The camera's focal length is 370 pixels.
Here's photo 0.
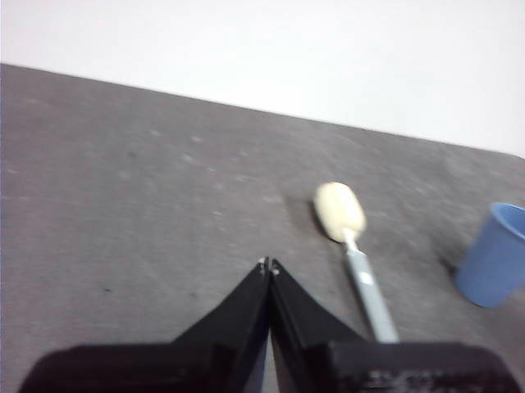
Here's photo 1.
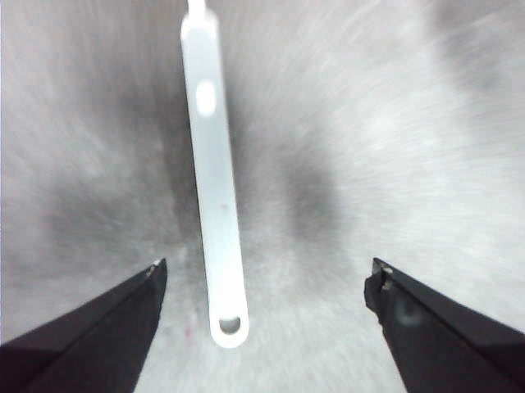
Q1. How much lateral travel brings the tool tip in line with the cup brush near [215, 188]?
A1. 2.8 centimeters left

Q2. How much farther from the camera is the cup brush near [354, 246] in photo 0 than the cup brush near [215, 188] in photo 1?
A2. 25.4 centimeters

